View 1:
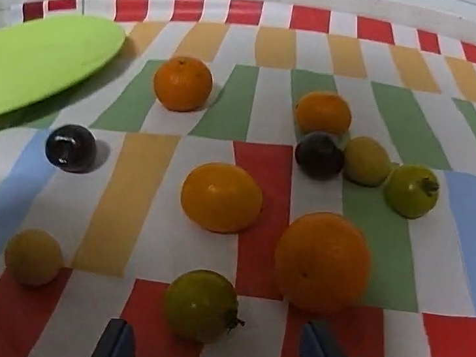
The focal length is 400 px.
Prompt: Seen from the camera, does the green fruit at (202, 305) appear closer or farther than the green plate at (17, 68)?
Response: closer

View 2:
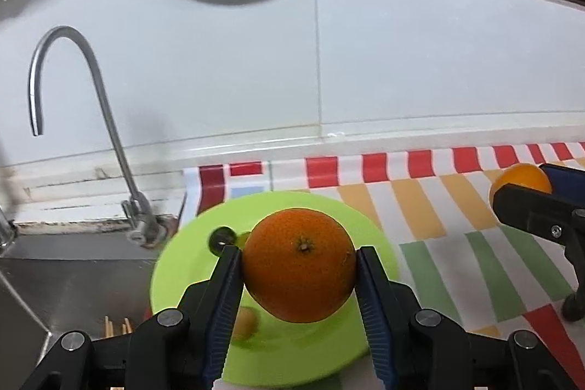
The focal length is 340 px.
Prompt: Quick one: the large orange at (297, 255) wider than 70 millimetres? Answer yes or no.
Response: no

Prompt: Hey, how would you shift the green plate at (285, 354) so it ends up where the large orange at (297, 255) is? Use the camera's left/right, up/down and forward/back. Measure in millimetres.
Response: 9 millimetres to the right, 112 millimetres up, 123 millimetres back

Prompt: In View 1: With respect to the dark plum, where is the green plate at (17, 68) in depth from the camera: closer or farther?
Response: farther

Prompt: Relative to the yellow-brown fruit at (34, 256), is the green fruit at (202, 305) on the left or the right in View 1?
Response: right

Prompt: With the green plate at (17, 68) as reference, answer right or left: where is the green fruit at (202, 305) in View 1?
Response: right

